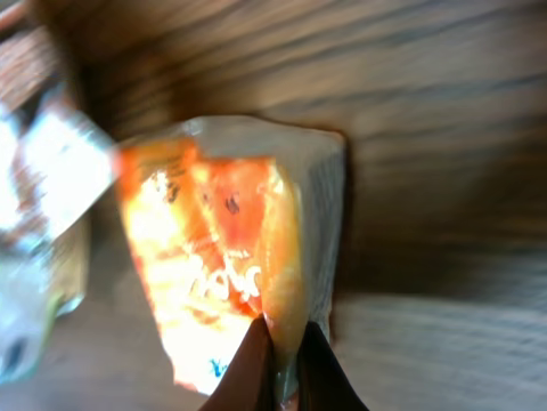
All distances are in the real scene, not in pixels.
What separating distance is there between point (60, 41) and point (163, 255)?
0.242ft

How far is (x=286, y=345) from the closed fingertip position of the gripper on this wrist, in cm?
1.8

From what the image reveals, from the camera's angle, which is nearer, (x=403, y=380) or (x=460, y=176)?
(x=460, y=176)

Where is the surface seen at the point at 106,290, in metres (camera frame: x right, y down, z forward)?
(-0.079, 0.040, 0.179)

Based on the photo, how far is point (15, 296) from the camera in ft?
0.45

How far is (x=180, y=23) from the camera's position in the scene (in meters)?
0.09

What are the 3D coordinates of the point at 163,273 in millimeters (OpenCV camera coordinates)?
(-30, 19, 103)

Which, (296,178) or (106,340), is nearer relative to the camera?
(296,178)

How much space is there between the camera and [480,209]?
71 mm

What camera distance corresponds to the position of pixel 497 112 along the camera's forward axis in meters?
0.06

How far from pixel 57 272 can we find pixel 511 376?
0.14m

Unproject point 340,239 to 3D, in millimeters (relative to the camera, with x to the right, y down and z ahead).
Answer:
(17, 8, 92)

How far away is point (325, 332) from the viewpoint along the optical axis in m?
0.10

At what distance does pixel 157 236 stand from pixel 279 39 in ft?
0.19

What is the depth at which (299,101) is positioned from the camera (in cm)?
8.1

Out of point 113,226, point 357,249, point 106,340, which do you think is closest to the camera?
point 357,249

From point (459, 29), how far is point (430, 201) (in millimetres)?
33

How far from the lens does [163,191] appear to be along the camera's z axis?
0.09 m

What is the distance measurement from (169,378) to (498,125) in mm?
186

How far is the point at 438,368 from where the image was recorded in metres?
0.10

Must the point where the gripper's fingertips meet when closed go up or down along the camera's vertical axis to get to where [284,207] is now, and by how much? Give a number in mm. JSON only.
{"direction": "up", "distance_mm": 34}

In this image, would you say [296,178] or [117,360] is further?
[117,360]

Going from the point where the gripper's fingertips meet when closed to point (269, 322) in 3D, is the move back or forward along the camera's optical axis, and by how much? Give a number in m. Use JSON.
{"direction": "back", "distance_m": 0.017}

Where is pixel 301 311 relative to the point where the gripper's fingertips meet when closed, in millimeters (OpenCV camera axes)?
(2, -12, -17)

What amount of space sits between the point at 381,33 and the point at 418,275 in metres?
0.05

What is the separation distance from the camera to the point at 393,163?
76mm

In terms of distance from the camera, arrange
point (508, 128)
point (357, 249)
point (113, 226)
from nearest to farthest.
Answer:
1. point (508, 128)
2. point (357, 249)
3. point (113, 226)
